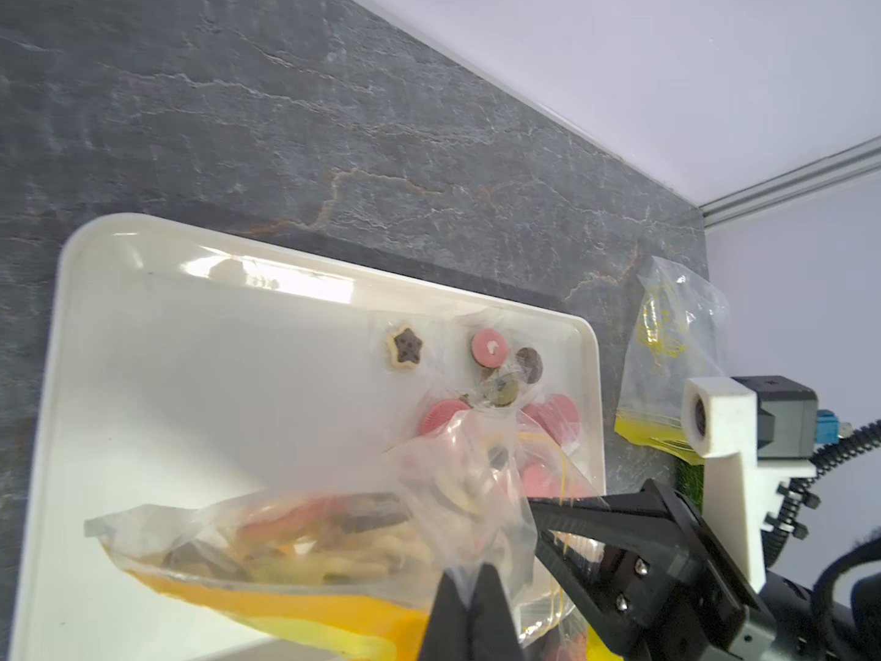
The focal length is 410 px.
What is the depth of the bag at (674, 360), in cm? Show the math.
True size ≈ 12.1 cm
Edge pixels: (626, 352), (723, 368)
Size in the image = √((723 − 626)² + (368 − 352)²) = 98 px
Distance = focal length × true size / size in the image = 410 × 12.1 / 98 = 50.6 cm
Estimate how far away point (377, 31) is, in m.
0.32
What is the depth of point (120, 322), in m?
0.20
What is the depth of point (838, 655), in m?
0.17
